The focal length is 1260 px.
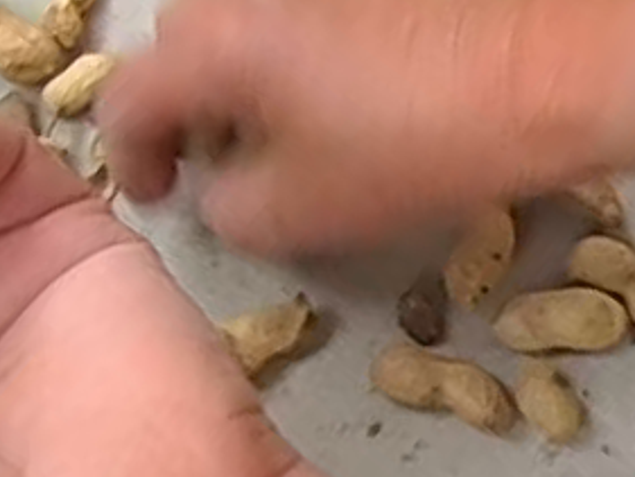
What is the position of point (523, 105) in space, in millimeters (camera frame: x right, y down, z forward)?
(41, -26, 249)

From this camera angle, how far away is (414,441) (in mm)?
337

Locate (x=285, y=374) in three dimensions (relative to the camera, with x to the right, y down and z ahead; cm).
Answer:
(-0.9, 3.7, 34.4)

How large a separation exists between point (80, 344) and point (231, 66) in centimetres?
10.9

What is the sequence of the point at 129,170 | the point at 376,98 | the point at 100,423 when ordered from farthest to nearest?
the point at 129,170
the point at 376,98
the point at 100,423

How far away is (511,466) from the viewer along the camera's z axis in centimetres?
33.6

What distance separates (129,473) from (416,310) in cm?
18.7

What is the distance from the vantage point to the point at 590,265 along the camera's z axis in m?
0.34

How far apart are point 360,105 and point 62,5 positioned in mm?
133

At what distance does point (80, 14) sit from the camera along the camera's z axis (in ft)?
1.19

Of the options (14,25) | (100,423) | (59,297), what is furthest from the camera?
(14,25)

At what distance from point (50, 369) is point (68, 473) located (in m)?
0.02

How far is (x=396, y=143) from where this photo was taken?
0.855ft

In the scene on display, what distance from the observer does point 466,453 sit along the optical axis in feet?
1.11

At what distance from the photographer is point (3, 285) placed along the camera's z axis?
0.643 ft

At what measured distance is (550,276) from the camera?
34.2 centimetres

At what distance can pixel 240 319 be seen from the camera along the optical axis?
13.26 inches

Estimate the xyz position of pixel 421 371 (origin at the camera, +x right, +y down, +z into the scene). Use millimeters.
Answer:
(27, 35, 328)

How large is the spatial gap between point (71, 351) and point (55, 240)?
0.082 feet

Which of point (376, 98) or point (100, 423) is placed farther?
point (376, 98)

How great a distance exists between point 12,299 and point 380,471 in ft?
0.54

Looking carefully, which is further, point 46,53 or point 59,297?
point 46,53

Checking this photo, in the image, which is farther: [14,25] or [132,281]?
[14,25]
